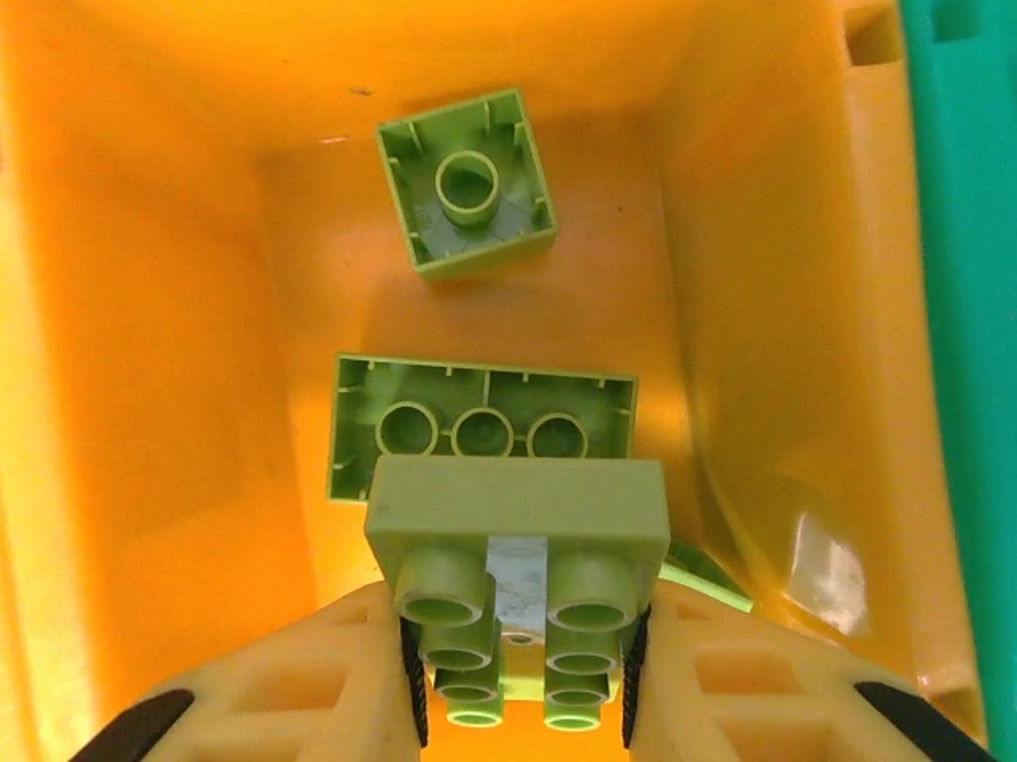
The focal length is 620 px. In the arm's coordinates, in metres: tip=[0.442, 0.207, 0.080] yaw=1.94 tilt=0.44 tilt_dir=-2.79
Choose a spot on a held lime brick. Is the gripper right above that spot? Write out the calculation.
Held lime brick: at (517, 524)
Going straight down, the gripper lands at: (521, 616)
Offset right in the image ≈ -0.001 m
Offset up in the image ≈ 0.021 m
Image right, in the arm's axes = (cos(yaw), sin(yaw)) = (cos(1.94), sin(1.94)) = (-0.361, 0.933)
Image up, in the arm's axes = (-sin(yaw), cos(yaw)) = (-0.933, -0.361)
Move = offset right × image right + offset up × image up = -0.001 × (-0.361, 0.933) + 0.021 × (-0.933, -0.361) = (-0.019, -0.009) m
New position = tip + move = (0.442, 0.207) + (-0.019, -0.009) = (0.423, 0.198) m
Length of the move = √((-0.019)² + (-0.009)²) = 0.021 m
Lined up (within 0.02 m)? 0.021 ≥ 0.02, so no
